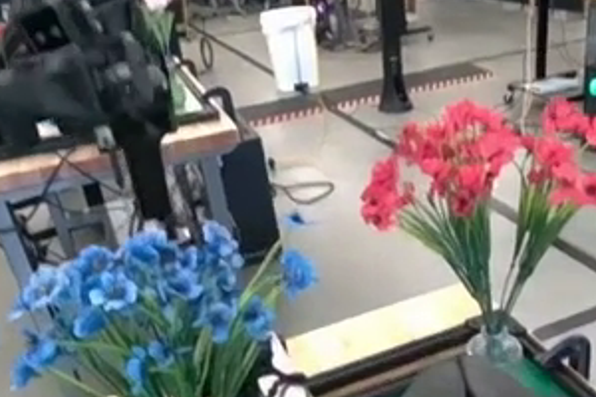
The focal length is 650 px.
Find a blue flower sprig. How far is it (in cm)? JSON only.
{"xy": [149, 314], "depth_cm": 50.3}
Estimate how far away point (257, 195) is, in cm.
264.1
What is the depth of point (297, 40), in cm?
486.0
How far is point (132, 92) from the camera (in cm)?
53.9
